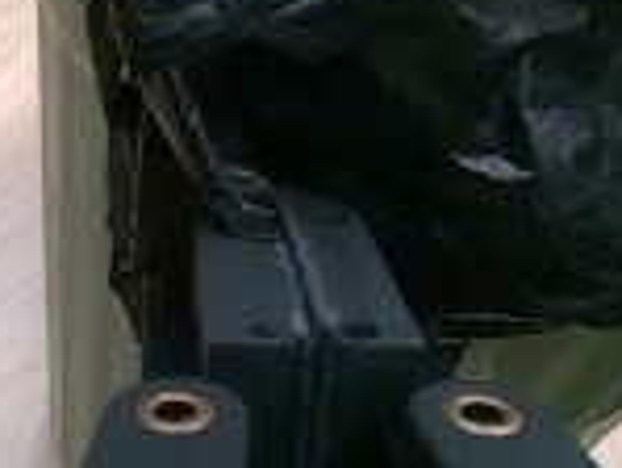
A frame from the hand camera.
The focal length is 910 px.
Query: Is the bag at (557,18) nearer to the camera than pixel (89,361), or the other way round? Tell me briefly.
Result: It's the bag at (557,18).
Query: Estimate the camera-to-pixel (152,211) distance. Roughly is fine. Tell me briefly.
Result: Somewhere near 11 cm.
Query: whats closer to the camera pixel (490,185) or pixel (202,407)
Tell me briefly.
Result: That's pixel (202,407).
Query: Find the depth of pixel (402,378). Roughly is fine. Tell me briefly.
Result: About 8 cm.
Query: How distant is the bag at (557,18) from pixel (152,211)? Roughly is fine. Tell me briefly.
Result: Estimated: 5 cm.
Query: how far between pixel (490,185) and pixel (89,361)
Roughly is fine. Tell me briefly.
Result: Roughly 16 cm in a straight line.
